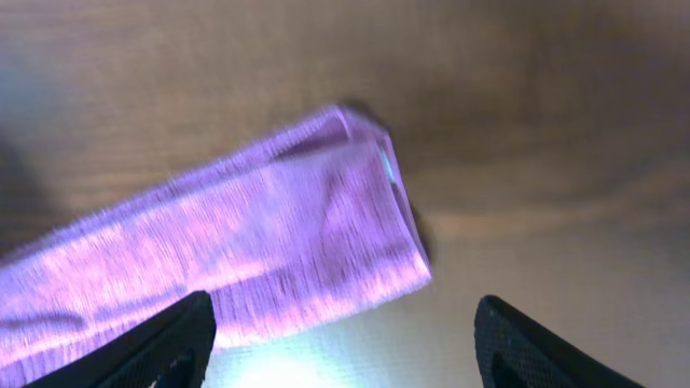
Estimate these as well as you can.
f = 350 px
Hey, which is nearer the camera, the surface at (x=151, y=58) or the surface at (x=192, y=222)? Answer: The surface at (x=192, y=222), it seems.
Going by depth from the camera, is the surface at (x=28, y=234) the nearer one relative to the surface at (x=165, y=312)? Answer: no
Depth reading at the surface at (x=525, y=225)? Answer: About 20 centimetres from the camera.
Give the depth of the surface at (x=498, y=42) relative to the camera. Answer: Maybe 21 centimetres.
